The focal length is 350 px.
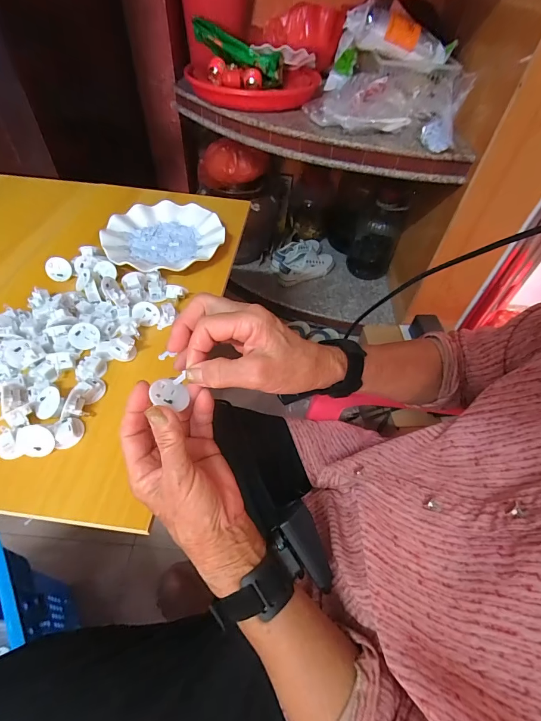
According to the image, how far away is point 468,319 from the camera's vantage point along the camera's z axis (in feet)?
3.42

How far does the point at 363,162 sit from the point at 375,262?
1.659 ft

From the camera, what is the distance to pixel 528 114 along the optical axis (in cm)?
66.0

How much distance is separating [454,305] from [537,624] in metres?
0.98

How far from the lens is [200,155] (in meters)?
1.13

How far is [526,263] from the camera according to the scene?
2.982ft

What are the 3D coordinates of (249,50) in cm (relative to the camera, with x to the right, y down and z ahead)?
(-5.2, -76.7, 85.8)

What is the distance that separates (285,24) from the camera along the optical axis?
0.91 metres

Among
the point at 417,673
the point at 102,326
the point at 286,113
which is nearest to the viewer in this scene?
the point at 417,673

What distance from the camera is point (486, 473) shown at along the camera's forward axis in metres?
0.28

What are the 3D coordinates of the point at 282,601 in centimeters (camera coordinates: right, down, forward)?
(0.9, 18.4, 26.5)

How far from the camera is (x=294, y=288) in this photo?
4.146ft

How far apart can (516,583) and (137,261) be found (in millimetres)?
543

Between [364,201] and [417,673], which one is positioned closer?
[417,673]

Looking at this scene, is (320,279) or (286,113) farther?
(320,279)

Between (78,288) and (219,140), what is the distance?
799 mm

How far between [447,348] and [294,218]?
1.14 m

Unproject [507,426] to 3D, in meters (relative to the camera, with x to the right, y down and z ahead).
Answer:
(0.191, 0.053, 0.280)

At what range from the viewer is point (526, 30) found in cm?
72.5

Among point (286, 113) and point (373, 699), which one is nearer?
point (373, 699)

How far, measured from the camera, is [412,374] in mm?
365

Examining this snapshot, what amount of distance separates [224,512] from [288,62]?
108.1 centimetres

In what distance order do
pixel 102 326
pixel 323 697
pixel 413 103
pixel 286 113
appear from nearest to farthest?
pixel 323 697 < pixel 102 326 < pixel 413 103 < pixel 286 113
